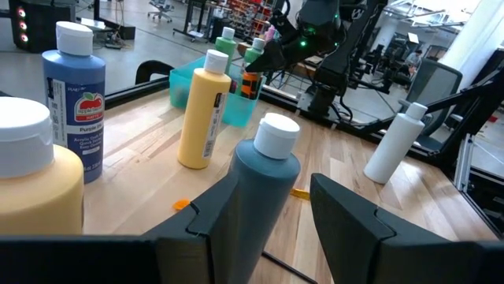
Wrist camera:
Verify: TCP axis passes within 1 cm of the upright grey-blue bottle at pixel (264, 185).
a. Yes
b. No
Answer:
b.
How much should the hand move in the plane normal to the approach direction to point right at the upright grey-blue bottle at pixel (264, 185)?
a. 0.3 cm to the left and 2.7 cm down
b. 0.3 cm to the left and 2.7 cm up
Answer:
a.
